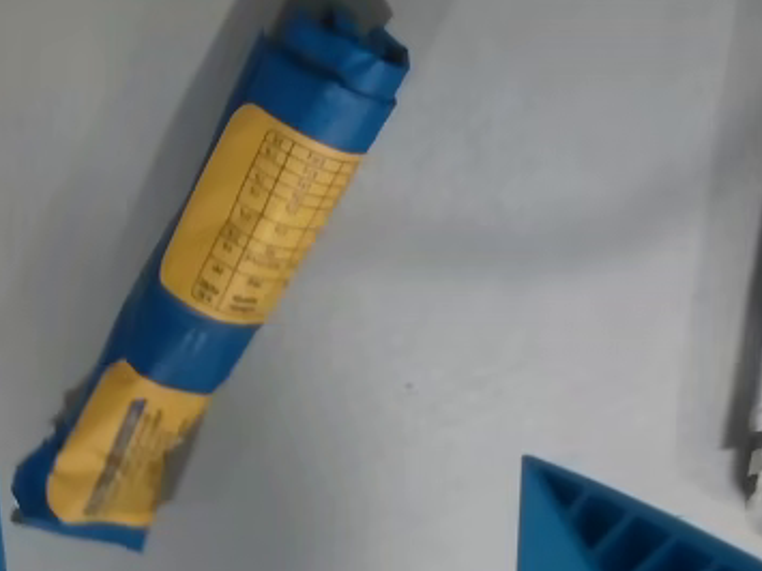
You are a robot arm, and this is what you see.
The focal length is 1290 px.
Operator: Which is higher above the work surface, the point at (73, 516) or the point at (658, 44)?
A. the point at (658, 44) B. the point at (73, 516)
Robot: B.
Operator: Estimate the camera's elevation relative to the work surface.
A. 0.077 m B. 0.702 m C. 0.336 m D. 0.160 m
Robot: C.
